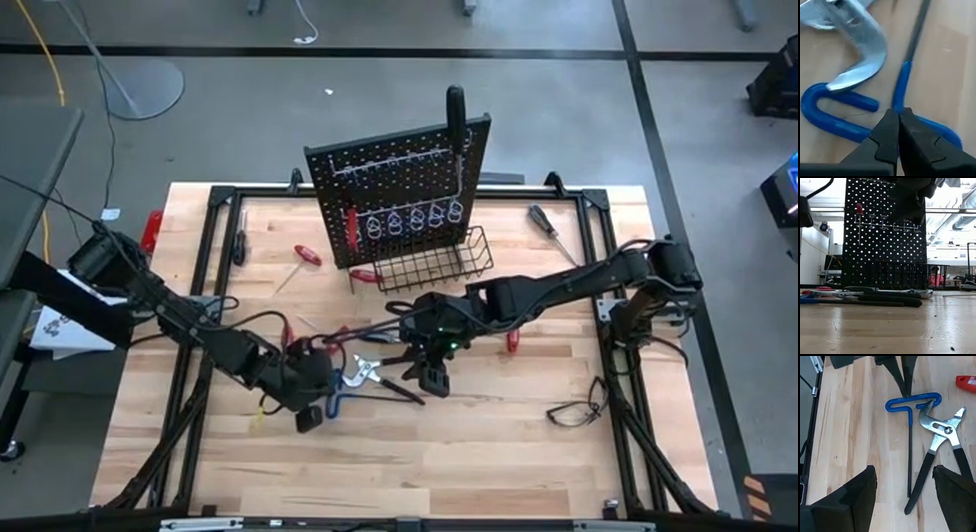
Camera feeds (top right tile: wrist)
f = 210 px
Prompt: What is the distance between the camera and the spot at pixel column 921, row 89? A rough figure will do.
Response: Maybe 151mm.

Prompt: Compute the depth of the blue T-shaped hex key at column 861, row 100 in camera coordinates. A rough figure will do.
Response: Depth: 133mm.

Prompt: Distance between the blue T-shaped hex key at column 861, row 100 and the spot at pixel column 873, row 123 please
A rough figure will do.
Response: It comes to 17mm.

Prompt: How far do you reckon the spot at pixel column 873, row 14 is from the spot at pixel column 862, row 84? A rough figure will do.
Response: Looks like 54mm.

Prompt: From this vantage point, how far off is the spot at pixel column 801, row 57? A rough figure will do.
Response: 136mm, roughly.

